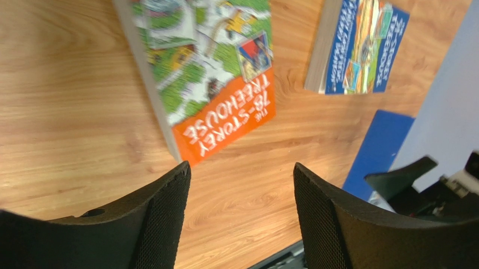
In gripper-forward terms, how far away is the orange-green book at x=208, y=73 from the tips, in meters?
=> 0.098 meters.
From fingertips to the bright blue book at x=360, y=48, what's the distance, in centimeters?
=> Around 29.9 centimeters to the bright blue book at x=360, y=48.
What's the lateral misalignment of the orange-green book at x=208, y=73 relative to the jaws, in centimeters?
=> For the orange-green book at x=208, y=73: 3.0 centimeters left.
